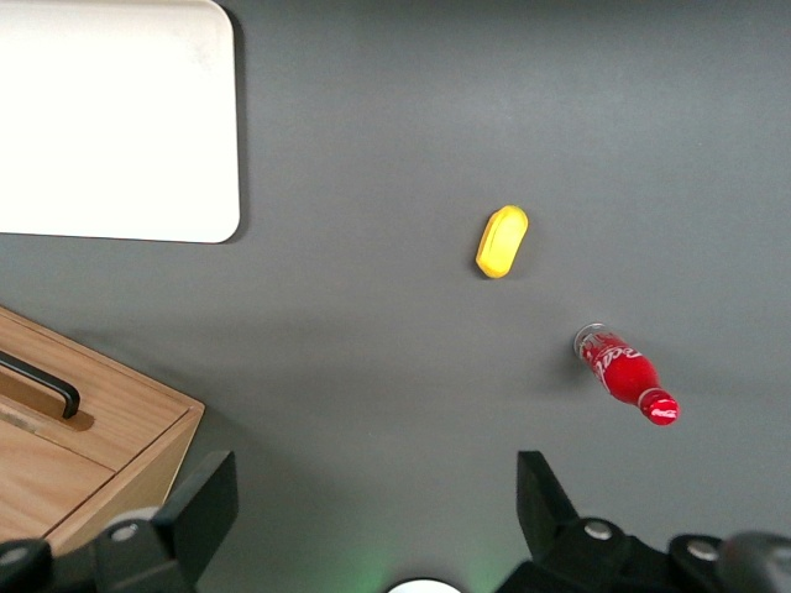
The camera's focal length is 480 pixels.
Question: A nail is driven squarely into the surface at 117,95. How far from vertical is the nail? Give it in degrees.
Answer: 0

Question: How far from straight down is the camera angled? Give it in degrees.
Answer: 13

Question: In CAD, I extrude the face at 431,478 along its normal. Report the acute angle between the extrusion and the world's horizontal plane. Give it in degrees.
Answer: 90

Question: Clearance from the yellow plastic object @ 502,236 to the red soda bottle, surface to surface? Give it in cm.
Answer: 12.6

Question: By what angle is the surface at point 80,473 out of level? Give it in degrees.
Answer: 88

